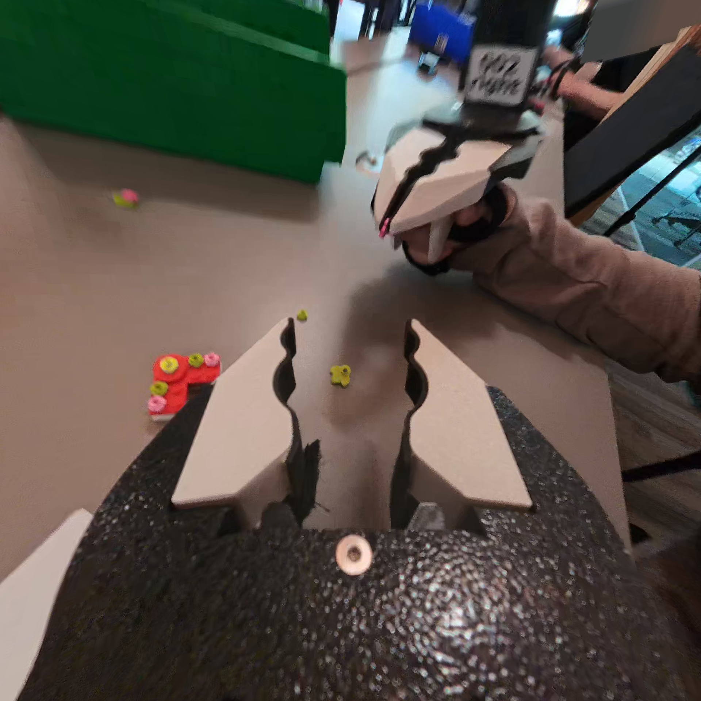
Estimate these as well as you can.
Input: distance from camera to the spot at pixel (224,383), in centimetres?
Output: Maybe 9.2 cm.
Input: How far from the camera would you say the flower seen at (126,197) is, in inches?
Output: The depth is 8.9 in.
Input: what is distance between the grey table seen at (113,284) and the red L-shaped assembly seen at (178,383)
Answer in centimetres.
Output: Around 9.3 cm.
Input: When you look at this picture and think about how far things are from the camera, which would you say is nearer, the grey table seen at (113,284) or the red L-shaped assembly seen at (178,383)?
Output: It's the red L-shaped assembly.
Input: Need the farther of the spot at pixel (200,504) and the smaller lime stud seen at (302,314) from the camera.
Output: The smaller lime stud seen at (302,314) is further away.
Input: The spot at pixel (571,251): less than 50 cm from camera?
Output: yes
